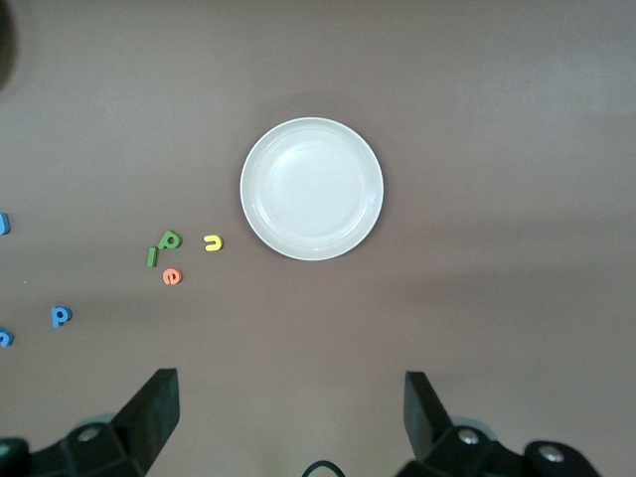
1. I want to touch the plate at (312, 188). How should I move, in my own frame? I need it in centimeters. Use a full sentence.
Shift 0 centimetres to the right, 9 centimetres up and 40 centimetres forward.
